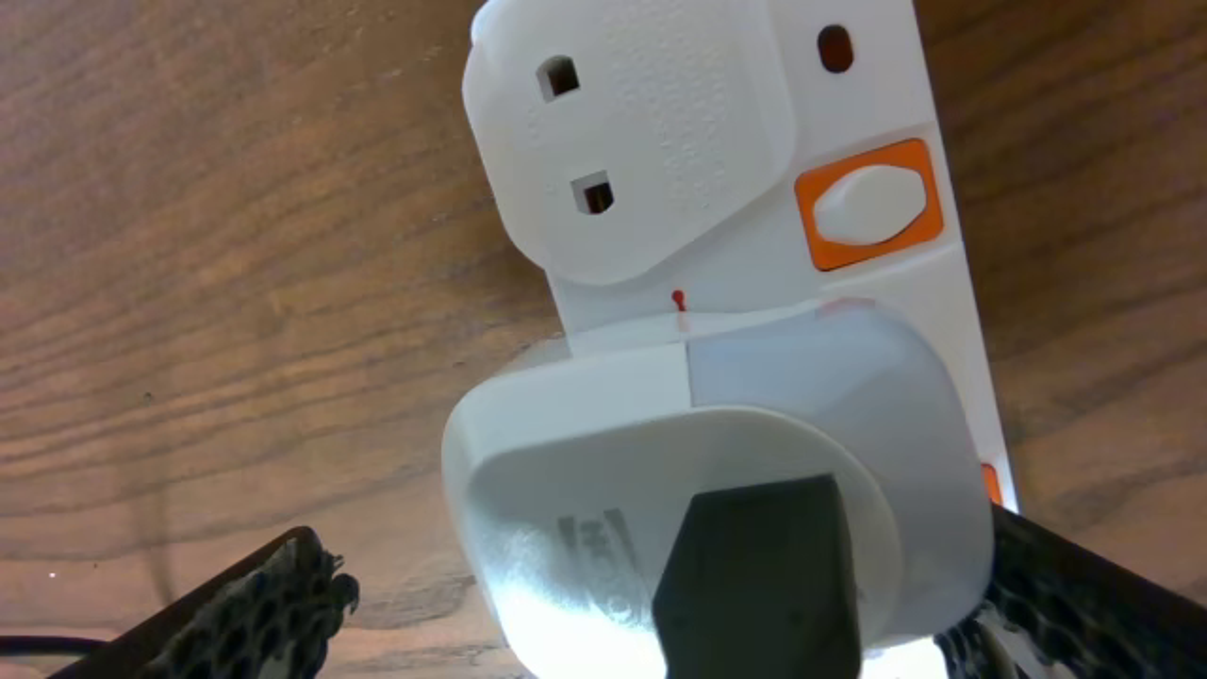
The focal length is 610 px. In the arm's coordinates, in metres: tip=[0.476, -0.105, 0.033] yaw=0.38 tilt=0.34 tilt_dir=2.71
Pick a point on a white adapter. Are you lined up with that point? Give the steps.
White adapter: at (706, 131)
Where the gripper would land: (596, 561)
Offset right in the picture ≈ 0.014 m
Offset up in the picture ≈ 0.065 m
Picture right, in the arm's axes = (cos(yaw), sin(yaw)) = (cos(0.38), sin(0.38)) = (0.929, 0.371)
Picture up, in the arm's axes = (-sin(yaw), cos(yaw)) = (-0.371, 0.929)
Move = offset right × picture right + offset up × picture up = 0.014 × (0.929, 0.371) + 0.065 × (-0.371, 0.929) = (-0.011, 0.066) m
New position = tip + move = (0.476, -0.105) + (-0.011, 0.066) = (0.465, -0.039) m
Length of the move = √((-0.011)² + 0.066²) = 0.067 m
Lined up (within 0.02 m)? 0.067 ≥ 0.02, so no
